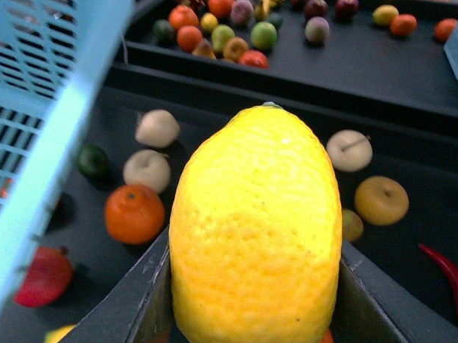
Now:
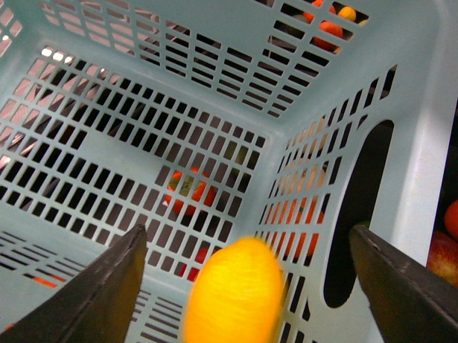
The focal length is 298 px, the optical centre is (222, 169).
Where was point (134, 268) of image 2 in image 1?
on the gripper
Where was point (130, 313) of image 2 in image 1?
on the gripper
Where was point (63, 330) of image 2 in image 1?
on the gripper
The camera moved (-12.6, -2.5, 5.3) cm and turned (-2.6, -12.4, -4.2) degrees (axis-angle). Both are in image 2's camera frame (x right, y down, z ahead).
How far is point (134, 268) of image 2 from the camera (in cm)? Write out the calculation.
Match in image 1: it moves with the camera, so can't triangulate
Depth by eye ≈ 9.2 cm
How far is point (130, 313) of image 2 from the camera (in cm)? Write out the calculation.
Match in image 1: it moves with the camera, so can't triangulate
Depth by eye ≈ 9.0 cm
